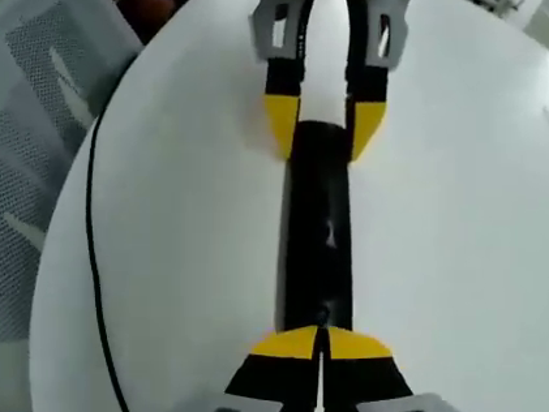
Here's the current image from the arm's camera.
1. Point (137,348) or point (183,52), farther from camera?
point (183,52)
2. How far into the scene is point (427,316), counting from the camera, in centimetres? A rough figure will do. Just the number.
15
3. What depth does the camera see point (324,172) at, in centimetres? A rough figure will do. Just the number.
17
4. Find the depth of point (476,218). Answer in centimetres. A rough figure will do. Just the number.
18
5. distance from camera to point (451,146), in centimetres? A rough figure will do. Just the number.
20
